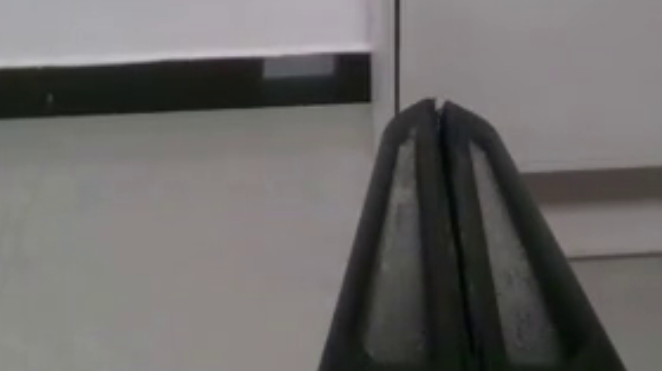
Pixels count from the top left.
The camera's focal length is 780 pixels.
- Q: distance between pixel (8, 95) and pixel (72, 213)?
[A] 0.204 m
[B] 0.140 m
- A
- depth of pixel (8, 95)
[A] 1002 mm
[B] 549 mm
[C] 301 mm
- A
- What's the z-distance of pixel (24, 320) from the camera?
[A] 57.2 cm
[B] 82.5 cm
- B
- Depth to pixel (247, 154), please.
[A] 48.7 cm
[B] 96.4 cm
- B
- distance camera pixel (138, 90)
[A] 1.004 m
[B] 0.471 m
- A
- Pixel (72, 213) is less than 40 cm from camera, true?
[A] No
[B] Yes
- A
